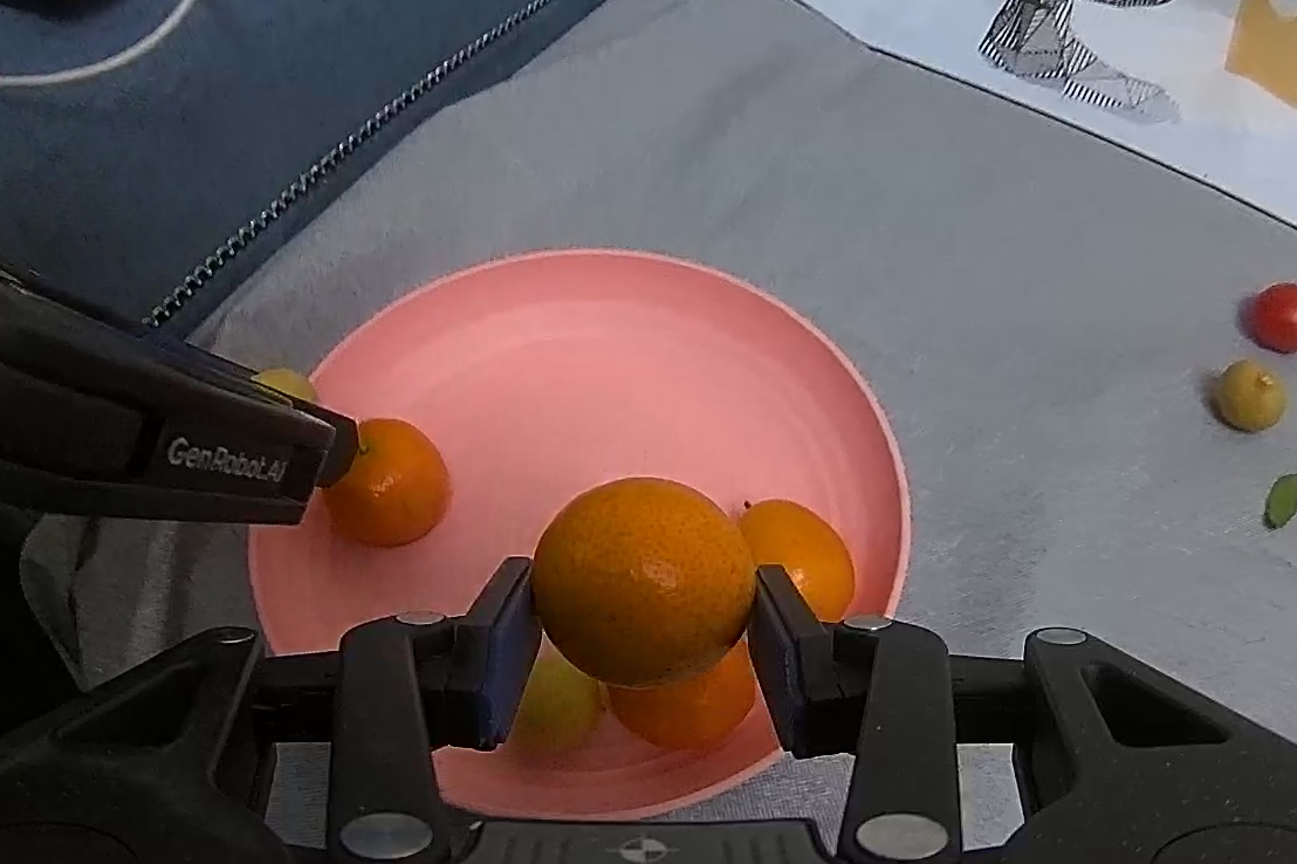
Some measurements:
Q1. Panning a tight window horizontally from the orange at (644, 577) toward the small green leaf at (1288, 493): is that a pan to the right or left?
A1. right

Q2. For someone standing behind the camera and looking the same way, is the small green leaf at (1288, 493) to their left or right?
A2. right

Q3. With x increasing to the right across the image, is the x-coordinate of the orange at (644, 577) greater than that of the yellow-green fruit at (1249, 398)?
A3. no

Q4. A robot must accept the correct claim about distance to the camera. Which does it accept: the orange at (644, 577) is nearer or the yellow-green fruit at (1249, 398) is nearer?
A4. the orange is nearer

